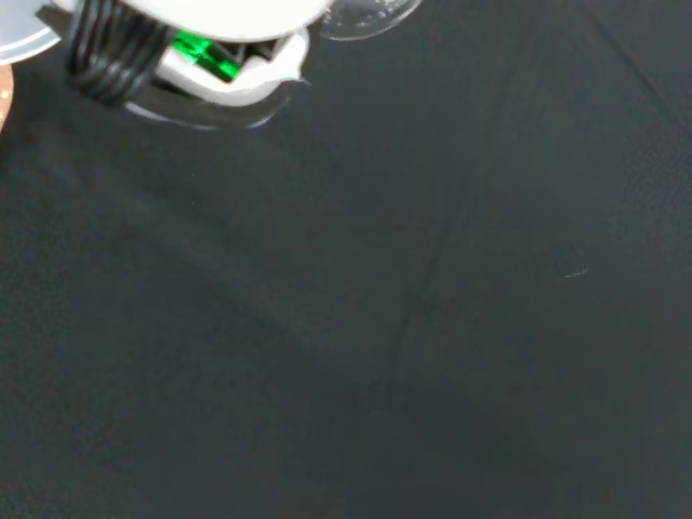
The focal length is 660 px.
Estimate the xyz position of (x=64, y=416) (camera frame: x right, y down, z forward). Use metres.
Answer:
(-0.125, 0.069, 0.294)

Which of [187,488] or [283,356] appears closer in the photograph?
[187,488]

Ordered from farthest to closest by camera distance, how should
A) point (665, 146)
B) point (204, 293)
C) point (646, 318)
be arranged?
point (665, 146), point (646, 318), point (204, 293)

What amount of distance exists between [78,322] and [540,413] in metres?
0.31

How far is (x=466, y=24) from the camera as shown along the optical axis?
496 mm

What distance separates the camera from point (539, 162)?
51.4 cm

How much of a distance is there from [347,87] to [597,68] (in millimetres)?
279

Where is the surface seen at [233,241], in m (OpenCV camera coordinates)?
(-0.062, -0.010, 0.355)

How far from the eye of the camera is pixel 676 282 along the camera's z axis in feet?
1.93

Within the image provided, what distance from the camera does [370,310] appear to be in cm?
39.8

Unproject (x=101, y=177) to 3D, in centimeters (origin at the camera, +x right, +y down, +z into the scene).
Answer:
(-12.0, -4.0, 32.2)

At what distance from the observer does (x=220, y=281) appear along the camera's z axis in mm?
346

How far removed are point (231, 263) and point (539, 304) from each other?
0.796 feet

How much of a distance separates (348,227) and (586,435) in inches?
9.59

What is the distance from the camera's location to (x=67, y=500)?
0.29 m

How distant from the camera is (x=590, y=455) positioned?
0.48 metres

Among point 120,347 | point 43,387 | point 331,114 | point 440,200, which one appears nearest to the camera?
point 43,387

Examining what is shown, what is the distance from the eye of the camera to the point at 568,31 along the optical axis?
1.868 ft

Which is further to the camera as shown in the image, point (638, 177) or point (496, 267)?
point (638, 177)

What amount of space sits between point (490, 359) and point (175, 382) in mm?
218

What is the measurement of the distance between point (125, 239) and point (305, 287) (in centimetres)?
10.2

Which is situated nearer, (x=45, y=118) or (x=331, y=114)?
(x=45, y=118)

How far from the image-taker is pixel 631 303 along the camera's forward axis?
547 mm
